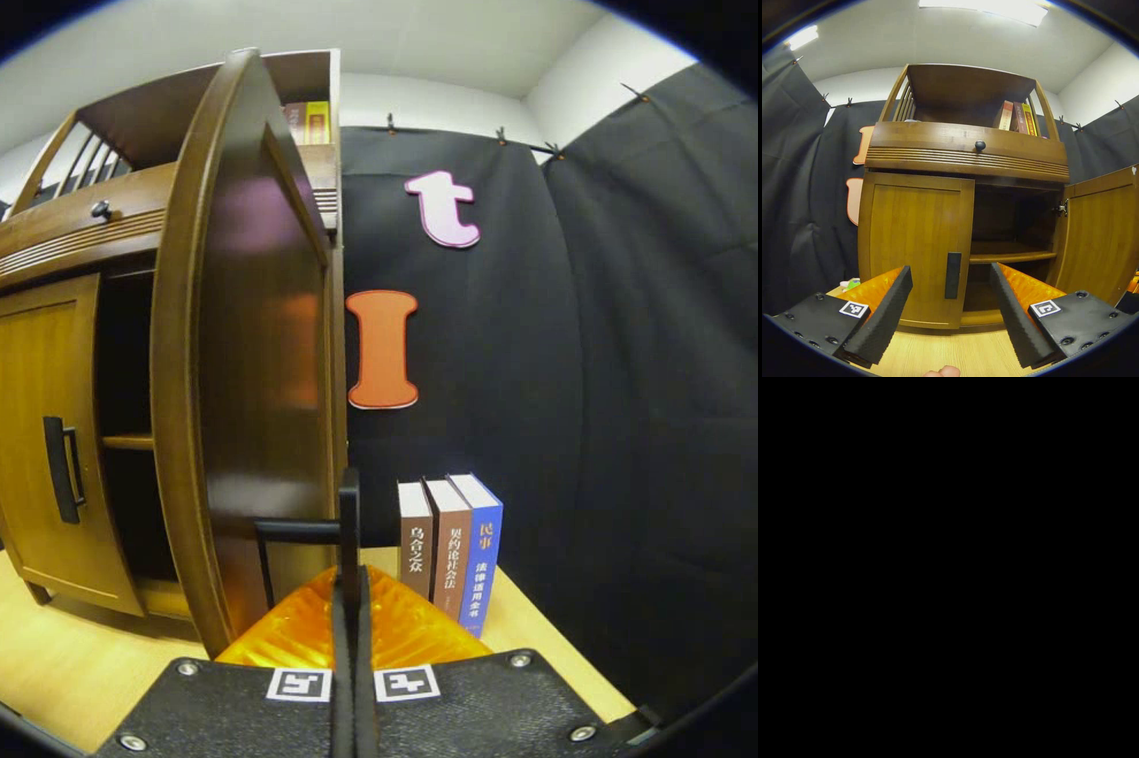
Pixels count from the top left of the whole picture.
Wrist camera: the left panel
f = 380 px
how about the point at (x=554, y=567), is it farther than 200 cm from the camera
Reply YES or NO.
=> NO
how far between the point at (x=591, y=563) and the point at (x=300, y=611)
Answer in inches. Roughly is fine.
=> It comes to 44 in.
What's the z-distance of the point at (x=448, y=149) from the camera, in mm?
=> I'd estimate 973 mm.
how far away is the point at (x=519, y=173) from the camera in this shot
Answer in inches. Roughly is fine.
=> Its depth is about 39 in.
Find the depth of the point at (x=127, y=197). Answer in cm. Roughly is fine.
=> It's about 35 cm away.
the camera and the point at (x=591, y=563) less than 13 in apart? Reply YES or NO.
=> NO
